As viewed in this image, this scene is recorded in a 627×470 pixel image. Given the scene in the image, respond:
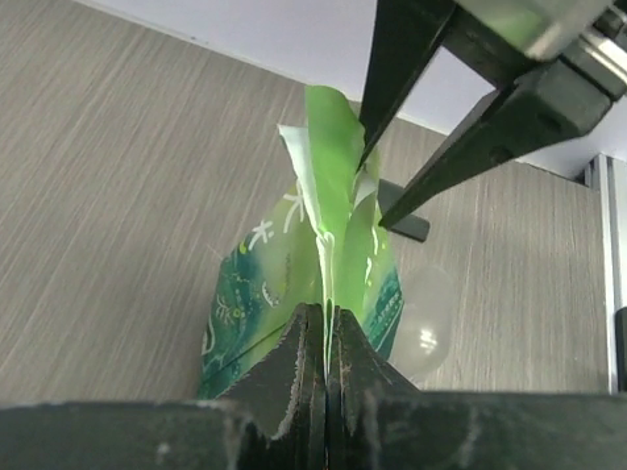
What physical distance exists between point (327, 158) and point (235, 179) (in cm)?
35.3

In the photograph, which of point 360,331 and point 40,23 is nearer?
point 360,331

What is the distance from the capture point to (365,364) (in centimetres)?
9.5

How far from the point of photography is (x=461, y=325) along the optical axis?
18.68 inches

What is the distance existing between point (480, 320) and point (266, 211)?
0.227 metres

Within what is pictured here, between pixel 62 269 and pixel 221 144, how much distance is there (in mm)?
189

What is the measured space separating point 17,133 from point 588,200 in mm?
602

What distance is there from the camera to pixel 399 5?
15.5 centimetres

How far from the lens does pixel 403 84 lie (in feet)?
0.605

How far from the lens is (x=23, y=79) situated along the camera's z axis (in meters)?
0.509

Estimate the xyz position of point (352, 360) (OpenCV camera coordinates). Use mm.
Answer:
(7, 24, 97)

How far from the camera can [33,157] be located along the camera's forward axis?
0.471m

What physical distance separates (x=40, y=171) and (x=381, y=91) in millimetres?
380

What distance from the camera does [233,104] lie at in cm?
55.0

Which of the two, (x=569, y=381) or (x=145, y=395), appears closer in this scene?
(x=145, y=395)

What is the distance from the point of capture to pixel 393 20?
0.537ft

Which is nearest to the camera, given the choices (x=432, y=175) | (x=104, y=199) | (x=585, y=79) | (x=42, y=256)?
(x=585, y=79)

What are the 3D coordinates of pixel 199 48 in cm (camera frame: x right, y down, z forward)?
(-12.4, -20.5, 58.0)

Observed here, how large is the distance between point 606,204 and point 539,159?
0.356 feet

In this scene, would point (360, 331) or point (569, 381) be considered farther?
point (569, 381)

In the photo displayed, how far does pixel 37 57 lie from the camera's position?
1.728 feet

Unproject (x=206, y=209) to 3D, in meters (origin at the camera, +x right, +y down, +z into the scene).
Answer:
(-0.098, -0.022, 0.480)

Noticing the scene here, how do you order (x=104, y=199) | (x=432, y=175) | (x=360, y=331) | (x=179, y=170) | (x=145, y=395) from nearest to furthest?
(x=360, y=331) → (x=432, y=175) → (x=145, y=395) → (x=104, y=199) → (x=179, y=170)
